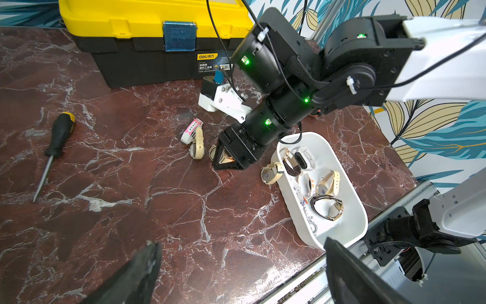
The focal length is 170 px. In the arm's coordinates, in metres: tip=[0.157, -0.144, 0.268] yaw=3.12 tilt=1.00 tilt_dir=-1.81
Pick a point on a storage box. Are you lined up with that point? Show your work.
Storage box: at (140, 41)
Going straight down, the gripper lands at: (198, 248)
Error right in the picture ≈ -0.160 m
Error up in the picture ≈ 0.331 m
Picture right, in the arm's axes = (cos(yaw), sin(yaw)) = (cos(3.12), sin(3.12)) = (-1.000, 0.022)
Picture up, in the arm's axes = (-sin(yaw), cos(yaw)) = (-0.022, -1.000)
Move = error right × picture right + error up × picture up = -0.160 × (-1.000, 0.022) + 0.331 × (-0.022, -1.000) = (0.153, -0.335) m
New position = tip + move = (0.157, -0.144) + (0.153, -0.335) = (0.310, -0.479) m
Length of the move = √(0.153² + (-0.335)²) = 0.368 m
Lined up (within 0.02 m)? 0.368 ≥ 0.02, so no
